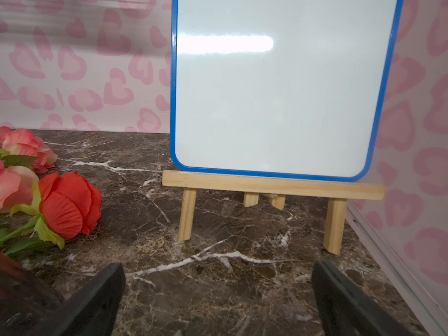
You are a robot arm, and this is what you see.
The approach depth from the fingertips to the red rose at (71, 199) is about 0.113 meters.
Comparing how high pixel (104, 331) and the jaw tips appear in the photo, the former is lower.
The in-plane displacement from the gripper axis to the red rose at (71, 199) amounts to 0.162 meters left and 0.043 meters down.
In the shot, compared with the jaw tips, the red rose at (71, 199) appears higher.
